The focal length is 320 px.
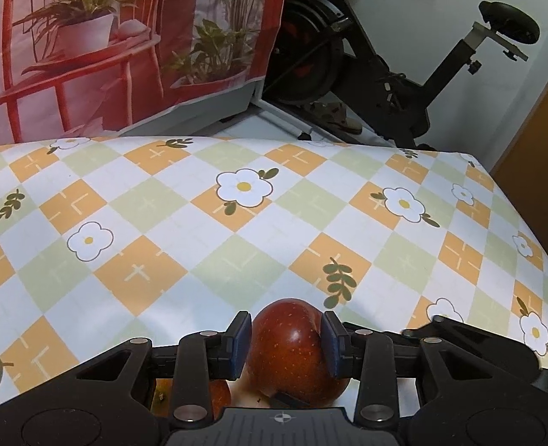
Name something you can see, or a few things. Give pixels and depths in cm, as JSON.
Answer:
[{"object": "dark red apple", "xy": [290, 357], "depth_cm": 14.8}, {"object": "checked tablecloth", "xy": [205, 234], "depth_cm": 26.8}, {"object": "exercise bike", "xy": [395, 77], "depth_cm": 85.1}]

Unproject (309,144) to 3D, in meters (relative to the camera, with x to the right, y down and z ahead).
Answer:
(0.045, -0.101, 0.399)

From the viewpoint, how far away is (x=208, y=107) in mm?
1052

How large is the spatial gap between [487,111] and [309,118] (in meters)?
0.770

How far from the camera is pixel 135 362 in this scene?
3.08 inches

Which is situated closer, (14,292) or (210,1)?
(14,292)

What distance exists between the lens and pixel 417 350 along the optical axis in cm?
9.1

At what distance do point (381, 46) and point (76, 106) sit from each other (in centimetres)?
117.6

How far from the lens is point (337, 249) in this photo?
28.3 cm

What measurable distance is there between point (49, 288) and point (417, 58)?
138.9 cm

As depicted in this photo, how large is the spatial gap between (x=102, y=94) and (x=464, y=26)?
126.4 cm

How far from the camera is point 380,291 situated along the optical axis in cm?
25.9

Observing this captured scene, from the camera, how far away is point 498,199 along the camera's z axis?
0.409 metres

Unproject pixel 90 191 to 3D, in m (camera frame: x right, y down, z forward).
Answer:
(-0.182, -0.033, 0.277)

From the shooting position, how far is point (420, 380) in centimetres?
8.2

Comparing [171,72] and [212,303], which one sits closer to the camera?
[212,303]

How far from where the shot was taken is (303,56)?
1.116 m

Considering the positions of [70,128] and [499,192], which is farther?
[70,128]
